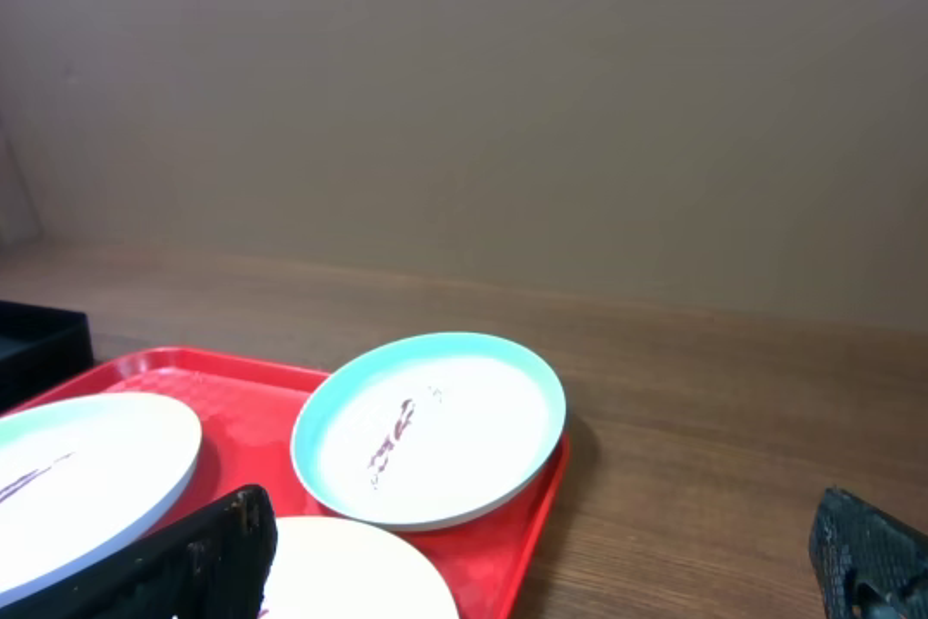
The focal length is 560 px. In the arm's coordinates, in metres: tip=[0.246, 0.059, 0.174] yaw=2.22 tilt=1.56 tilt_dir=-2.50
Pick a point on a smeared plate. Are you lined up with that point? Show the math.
Smeared plate: at (428, 431)
Spot straight below the gripper: below the image
Error right in the image: about -0.081 m
Error up in the image: about 0.251 m
Image right, in the arm's axes = (cos(yaw), sin(yaw)) = (cos(2.22), sin(2.22)) = (-0.605, 0.797)
Image up, in the arm's axes = (-sin(yaw), cos(yaw)) = (-0.797, -0.605)
Move = error right * image right + error up * image up = -0.081 * (-0.605, 0.797) + 0.251 * (-0.797, -0.605) = (-0.151, -0.216) m
Goal = tip + move = (0.246, 0.059) + (-0.151, -0.216) = (0.095, -0.157) m
Length of the move = sqrt((-0.151)^2 + (-0.216)^2) = 0.264 m
Lined up (within 0.02 m)? 0.264 >= 0.02, so no
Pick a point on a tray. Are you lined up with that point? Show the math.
Tray: at (247, 393)
Spot straight below the gripper: below the image
Error right in the image: about -0.241 m
Error up in the image: about 0.310 m
Image right, in the arm's axes = (cos(yaw), sin(yaw)) = (cos(2.22), sin(2.22)) = (-0.605, 0.797)
Image up, in the arm's axes = (-sin(yaw), cos(yaw)) = (-0.797, -0.605)
Move = error right * image right + error up * image up = -0.241 * (-0.605, 0.797) + 0.310 * (-0.797, -0.605) = (-0.101, -0.380) m
Goal = tip + move = (0.246, 0.059) + (-0.101, -0.380) = (0.145, -0.321) m
Length of the move = sqrt((-0.101)^2 + (-0.380)^2) = 0.393 m
Lined up (within 0.02 m)? 0.393 >= 0.02, so no
